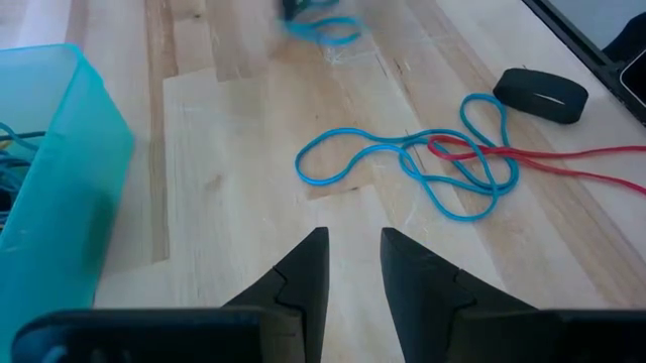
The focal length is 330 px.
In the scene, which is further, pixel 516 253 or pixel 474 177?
pixel 474 177

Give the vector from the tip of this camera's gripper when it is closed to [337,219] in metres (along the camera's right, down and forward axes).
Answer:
(-0.003, 0.002, 0.088)

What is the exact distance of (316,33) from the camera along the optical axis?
0.280 metres

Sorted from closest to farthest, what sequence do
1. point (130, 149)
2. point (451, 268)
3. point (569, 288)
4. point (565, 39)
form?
point (451, 268) < point (569, 288) < point (130, 149) < point (565, 39)

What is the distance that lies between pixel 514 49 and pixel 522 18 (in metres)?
0.041

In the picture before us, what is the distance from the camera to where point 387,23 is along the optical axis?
281 mm

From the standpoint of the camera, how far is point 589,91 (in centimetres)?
23.3

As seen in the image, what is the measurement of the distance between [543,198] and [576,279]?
0.160 ft

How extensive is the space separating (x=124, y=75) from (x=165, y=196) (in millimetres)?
130

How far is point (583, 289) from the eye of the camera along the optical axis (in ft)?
0.560

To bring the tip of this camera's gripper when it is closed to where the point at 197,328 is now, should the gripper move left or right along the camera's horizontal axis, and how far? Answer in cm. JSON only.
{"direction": "left", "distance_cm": 2.4}

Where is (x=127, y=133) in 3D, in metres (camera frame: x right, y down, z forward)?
(-0.138, -0.035, 0.225)

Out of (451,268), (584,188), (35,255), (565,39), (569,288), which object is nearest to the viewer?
(451,268)

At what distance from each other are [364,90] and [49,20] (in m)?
0.313

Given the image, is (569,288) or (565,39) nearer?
(569,288)

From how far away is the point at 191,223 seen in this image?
20.2cm

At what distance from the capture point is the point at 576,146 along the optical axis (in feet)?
0.695

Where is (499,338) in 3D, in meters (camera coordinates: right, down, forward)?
(0.024, 0.022, 0.046)

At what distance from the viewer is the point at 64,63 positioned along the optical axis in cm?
19.3

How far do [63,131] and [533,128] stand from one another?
0.281 metres

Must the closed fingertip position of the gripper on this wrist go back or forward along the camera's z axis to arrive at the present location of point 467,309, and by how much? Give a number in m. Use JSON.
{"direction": "back", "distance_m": 0.052}

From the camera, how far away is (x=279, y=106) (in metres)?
0.243

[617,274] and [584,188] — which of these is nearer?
[617,274]

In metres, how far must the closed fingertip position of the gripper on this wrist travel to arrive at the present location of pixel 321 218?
0.090

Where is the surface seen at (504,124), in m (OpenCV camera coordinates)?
(0.122, -0.041, 0.223)

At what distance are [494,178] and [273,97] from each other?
0.165 meters

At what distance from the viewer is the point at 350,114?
0.773ft
